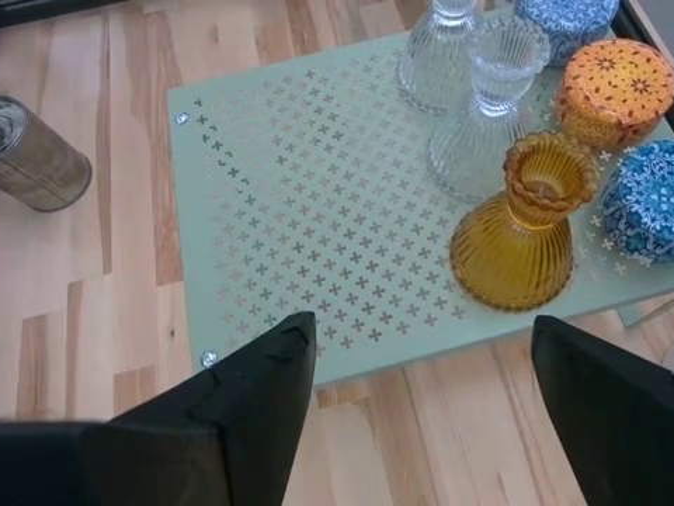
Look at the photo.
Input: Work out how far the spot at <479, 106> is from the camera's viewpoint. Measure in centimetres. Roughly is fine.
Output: About 23 cm.
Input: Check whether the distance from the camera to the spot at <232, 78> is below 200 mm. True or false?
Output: false
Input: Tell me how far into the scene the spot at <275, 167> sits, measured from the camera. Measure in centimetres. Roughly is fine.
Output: 30 cm, roughly.
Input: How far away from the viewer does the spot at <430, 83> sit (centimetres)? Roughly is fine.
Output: Somewhere near 29 cm.
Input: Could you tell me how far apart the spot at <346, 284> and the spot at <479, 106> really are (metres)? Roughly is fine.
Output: It comes to 0.12 m.
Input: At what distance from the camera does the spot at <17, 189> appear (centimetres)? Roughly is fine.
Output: 46 cm, roughly.
